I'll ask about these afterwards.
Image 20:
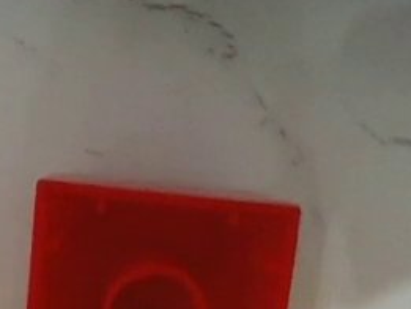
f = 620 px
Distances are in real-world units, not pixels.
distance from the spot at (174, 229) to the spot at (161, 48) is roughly 3.0 centimeters
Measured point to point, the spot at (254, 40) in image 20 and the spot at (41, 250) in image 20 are 4.6 centimeters apart.
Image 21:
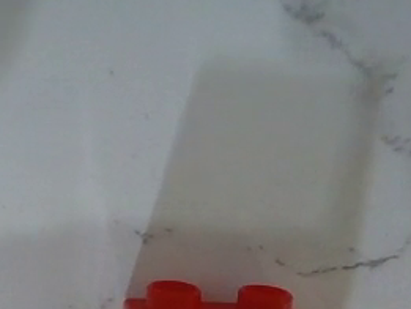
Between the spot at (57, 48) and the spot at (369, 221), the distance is 6.4 centimeters.
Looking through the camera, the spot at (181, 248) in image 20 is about 8.0 centimeters away.
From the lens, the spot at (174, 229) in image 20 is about 8.0 centimeters away.
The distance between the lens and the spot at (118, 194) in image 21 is 10.9 centimeters.
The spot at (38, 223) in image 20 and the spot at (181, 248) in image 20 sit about 1.9 centimeters from each other.
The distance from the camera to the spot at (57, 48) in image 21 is 10.5 centimeters.
